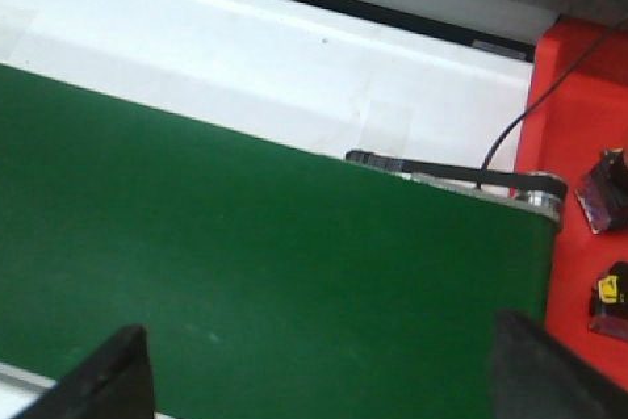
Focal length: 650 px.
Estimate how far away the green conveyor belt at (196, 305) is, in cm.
31.8
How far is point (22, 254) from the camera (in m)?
0.306
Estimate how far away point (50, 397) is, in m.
0.088
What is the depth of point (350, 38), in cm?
46.7
